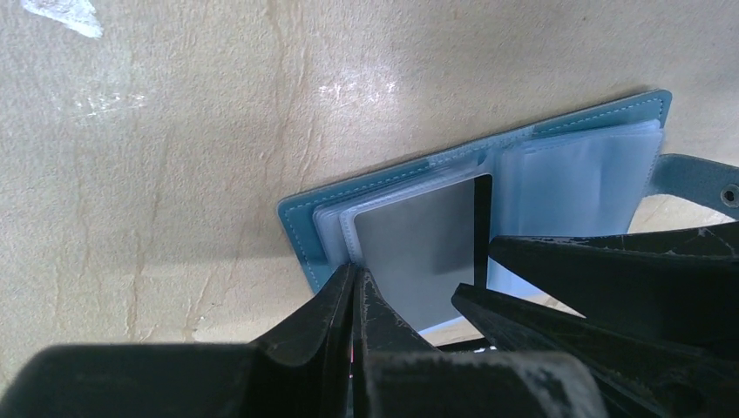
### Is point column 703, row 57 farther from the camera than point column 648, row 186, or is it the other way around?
point column 648, row 186

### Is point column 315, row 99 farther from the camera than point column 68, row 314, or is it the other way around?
point column 68, row 314

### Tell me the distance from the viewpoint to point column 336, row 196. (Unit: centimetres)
13.8cm

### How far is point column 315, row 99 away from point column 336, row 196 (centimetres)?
3.7cm

